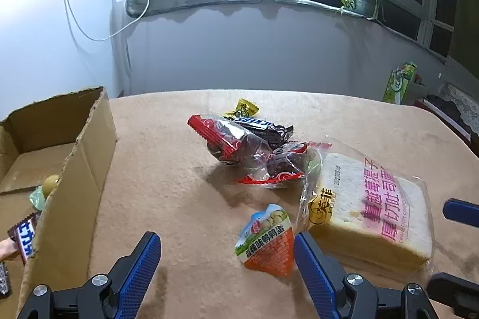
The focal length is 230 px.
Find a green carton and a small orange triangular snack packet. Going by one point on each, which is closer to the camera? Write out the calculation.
Green carton: pixel (400, 79), depth ≈ 69.3 cm
Small orange triangular snack packet: pixel (268, 247), depth ≈ 12.6 cm
Depths: 12.6 < 69.3
Closer to the camera: small orange triangular snack packet
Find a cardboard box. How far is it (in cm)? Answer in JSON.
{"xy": [68, 188], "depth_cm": 10.6}
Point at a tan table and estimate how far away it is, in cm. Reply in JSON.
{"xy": [195, 316], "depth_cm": 10.9}
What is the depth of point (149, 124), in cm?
25.4
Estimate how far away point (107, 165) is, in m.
0.19
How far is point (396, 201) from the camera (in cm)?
12.7
